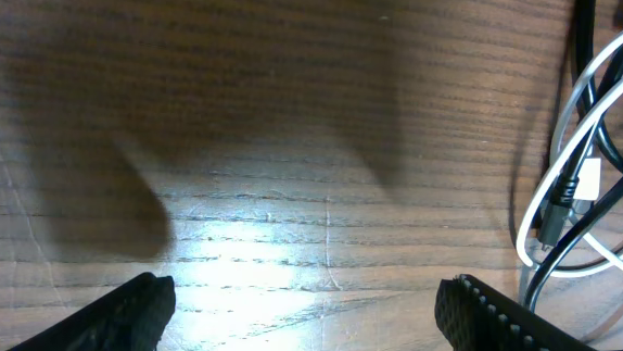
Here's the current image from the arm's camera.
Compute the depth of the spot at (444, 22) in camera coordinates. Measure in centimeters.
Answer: Approx. 10.7 cm
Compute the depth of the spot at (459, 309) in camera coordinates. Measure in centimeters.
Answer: Approx. 9.2 cm
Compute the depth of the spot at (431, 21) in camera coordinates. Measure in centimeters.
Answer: Approx. 10.6 cm
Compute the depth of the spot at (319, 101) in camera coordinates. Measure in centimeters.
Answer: Approx. 10.4 cm
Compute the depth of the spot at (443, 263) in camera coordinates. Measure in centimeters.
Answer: Approx. 14.1 cm
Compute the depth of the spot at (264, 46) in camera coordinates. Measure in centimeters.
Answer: Approx. 9.5 cm
